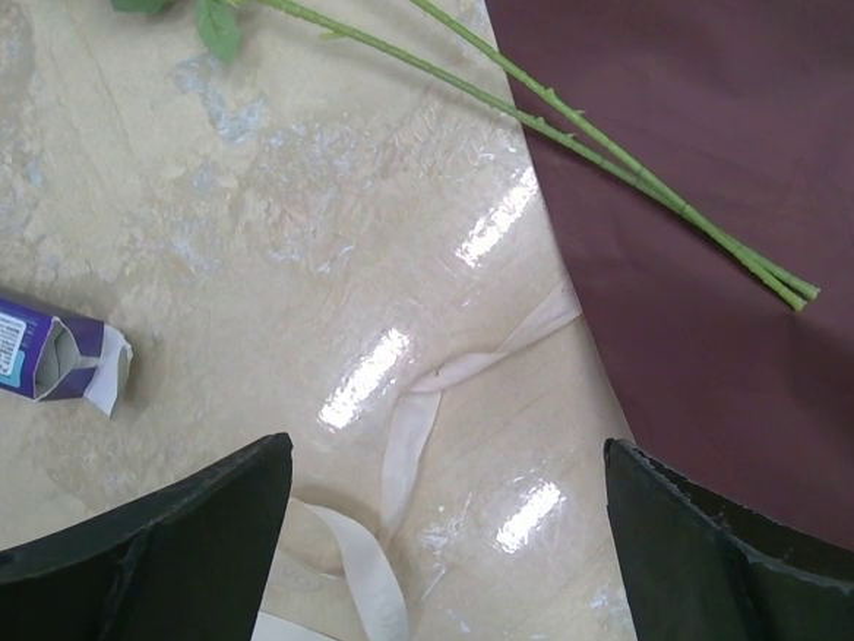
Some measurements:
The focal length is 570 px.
**How far in front of the tool tip does the small purple carton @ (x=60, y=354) sit along the gripper's axis, ignoring sideways offset?**
around 12.2 centimeters

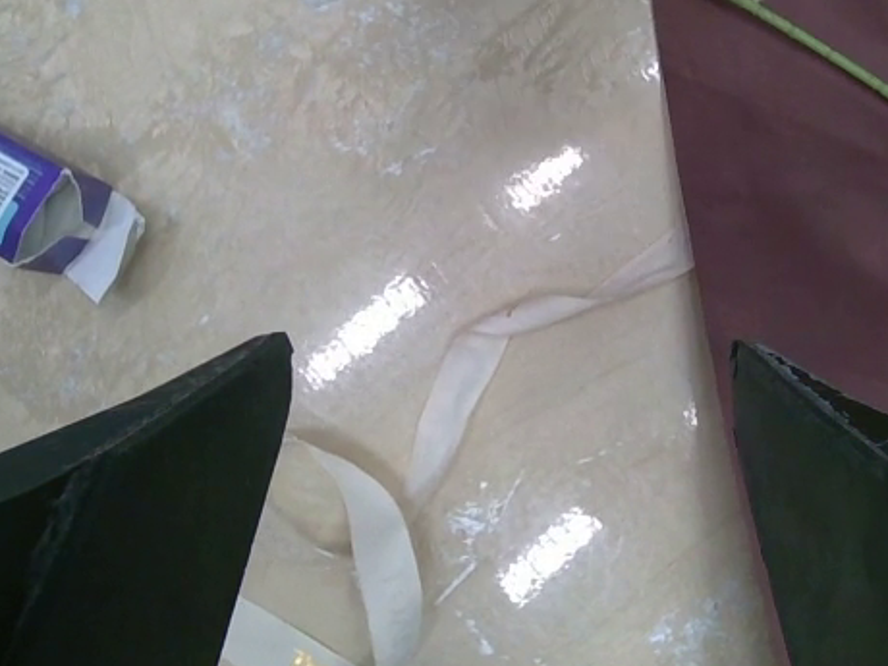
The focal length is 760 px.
**How far in front of the tool tip does the small purple carton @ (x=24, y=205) sit along the gripper's axis, ignoring sideways offset?**
around 13.8 centimeters

